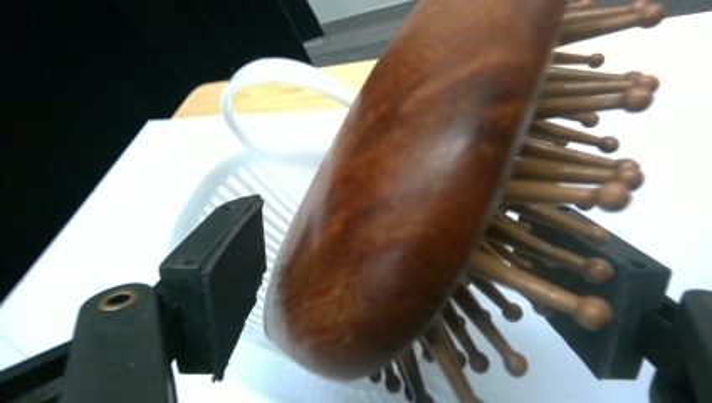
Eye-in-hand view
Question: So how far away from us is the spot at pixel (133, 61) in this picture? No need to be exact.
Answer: 113 cm

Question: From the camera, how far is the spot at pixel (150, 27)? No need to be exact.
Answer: 116 cm

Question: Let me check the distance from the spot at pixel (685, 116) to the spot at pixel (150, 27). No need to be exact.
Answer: 136 cm

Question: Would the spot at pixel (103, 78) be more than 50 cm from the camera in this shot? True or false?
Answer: true

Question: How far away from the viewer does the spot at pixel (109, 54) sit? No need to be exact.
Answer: 107 cm

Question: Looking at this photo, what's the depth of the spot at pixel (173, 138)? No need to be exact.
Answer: 46 cm

